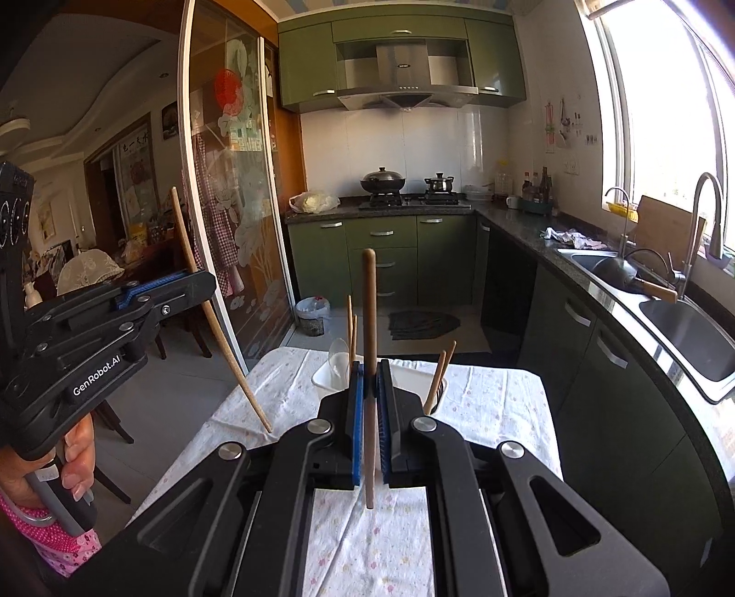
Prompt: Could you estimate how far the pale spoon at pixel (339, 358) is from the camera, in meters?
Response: roughly 0.35 metres

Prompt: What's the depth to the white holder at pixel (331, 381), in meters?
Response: roughly 0.31 metres

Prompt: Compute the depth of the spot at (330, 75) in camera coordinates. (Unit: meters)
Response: roughly 1.48 metres

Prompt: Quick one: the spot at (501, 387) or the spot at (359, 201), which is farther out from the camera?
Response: the spot at (359, 201)

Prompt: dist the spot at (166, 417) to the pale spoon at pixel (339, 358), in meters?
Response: roughly 1.60 metres

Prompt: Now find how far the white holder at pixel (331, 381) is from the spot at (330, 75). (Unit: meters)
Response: roughly 2.05 metres

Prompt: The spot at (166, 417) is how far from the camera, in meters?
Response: roughly 1.27 metres

